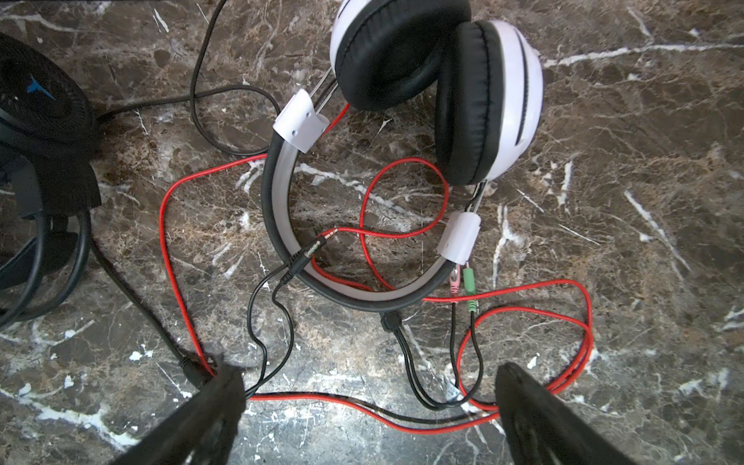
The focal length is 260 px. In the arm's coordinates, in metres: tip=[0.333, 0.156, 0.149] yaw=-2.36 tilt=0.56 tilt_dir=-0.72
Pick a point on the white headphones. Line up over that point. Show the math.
White headphones: pixel (401, 44)
Spot straight below the gripper: (373, 315)
Gap right in the picture ≈ 0.018 m
Gap up in the picture ≈ 0.163 m
Picture right, in the arm's axes = (cos(yaw), sin(yaw)) = (cos(-2.36), sin(-2.36)) = (-0.710, -0.704)
Picture up, in the arm's axes = (-sin(yaw), cos(yaw)) = (0.704, -0.710)
Move = gap right × picture right + gap up × picture up = 0.018 × (-0.710, -0.704) + 0.163 × (0.704, -0.710) = (0.102, -0.128) m
Target = tip + move = (0.333, 0.156) + (0.102, -0.128) = (0.435, 0.028) m
Length of the move = √(0.102² + (-0.128)²) = 0.164 m
Lined up before moving (within 0.02 m)? 0.164 ≥ 0.02, so no
